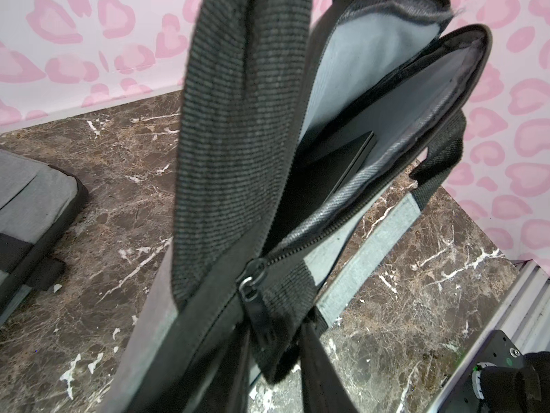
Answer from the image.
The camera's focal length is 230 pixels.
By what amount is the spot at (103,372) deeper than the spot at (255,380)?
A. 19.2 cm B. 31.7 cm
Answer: A
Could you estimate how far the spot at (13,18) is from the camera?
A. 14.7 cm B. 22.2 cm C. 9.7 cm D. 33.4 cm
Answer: D
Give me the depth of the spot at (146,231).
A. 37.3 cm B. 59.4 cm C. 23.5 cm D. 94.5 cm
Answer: A
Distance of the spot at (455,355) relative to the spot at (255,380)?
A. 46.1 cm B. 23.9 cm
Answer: A
